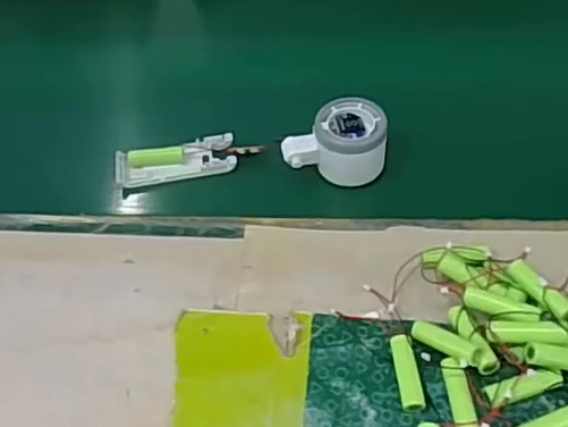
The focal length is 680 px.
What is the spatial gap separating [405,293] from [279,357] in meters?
0.103

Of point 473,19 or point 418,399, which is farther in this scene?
point 473,19

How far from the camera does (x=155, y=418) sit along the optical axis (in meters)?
0.440

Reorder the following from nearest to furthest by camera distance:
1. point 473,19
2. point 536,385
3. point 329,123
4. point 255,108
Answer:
point 536,385, point 329,123, point 473,19, point 255,108

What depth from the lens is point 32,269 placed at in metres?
0.524

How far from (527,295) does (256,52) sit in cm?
69.9

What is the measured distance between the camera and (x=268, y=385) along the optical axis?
1.468 ft

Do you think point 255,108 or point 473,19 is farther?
point 255,108

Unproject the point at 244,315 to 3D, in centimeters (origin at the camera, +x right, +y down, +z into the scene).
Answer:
(-2.8, 7.2, 48.4)

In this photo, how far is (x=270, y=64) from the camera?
1075 mm

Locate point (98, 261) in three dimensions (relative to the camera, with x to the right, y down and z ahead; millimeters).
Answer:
(-144, 37, 525)

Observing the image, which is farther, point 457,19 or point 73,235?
point 457,19

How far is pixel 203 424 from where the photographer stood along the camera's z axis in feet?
1.425

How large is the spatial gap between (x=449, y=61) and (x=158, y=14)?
0.454 m

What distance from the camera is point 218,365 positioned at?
18.11 inches

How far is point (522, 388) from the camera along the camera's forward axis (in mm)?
416

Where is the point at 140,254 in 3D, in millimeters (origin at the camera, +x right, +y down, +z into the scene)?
(-112, 32, 527)

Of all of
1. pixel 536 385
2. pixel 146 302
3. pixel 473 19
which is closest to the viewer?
pixel 536 385

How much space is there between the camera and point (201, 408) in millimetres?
441

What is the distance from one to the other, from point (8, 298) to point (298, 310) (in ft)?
0.725

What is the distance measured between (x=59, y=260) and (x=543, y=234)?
37.2cm

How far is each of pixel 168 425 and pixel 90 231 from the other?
18.4cm

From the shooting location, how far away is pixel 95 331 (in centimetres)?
48.5
